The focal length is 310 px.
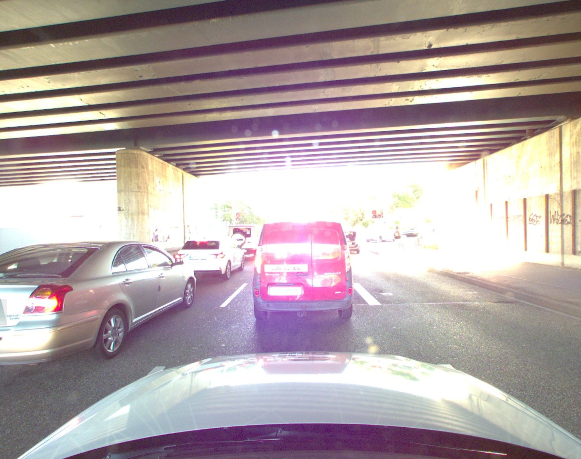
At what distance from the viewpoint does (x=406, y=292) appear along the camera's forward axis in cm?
771

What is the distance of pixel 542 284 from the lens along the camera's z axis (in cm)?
731

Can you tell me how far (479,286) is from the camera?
8.31 meters

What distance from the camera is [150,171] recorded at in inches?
528

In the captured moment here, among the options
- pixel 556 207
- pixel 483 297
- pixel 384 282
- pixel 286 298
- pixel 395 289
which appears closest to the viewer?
pixel 286 298

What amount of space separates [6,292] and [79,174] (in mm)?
19779

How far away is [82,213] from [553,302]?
7387 centimetres

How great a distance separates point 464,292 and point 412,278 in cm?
229

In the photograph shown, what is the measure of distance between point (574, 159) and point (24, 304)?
13396 mm

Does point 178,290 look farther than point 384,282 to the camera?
No

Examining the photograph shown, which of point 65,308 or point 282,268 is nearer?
point 65,308

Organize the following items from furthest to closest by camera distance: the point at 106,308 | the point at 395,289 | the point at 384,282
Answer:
the point at 384,282, the point at 395,289, the point at 106,308

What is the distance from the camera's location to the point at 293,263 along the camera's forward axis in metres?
5.16

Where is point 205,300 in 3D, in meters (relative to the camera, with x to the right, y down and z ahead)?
(-1.97, 1.63, 7.34)

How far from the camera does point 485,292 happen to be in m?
7.54

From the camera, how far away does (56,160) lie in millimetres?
15492

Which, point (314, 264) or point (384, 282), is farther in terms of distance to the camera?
point (384, 282)

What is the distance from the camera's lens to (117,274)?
4195 mm

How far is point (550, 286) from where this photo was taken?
7.09 metres

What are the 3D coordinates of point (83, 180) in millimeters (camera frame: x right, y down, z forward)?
(-13576, -3183, 20980)

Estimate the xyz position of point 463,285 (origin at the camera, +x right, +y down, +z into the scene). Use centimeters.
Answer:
(477, 153, 847)

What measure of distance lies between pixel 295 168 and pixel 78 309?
1668cm

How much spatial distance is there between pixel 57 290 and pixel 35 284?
0.62ft
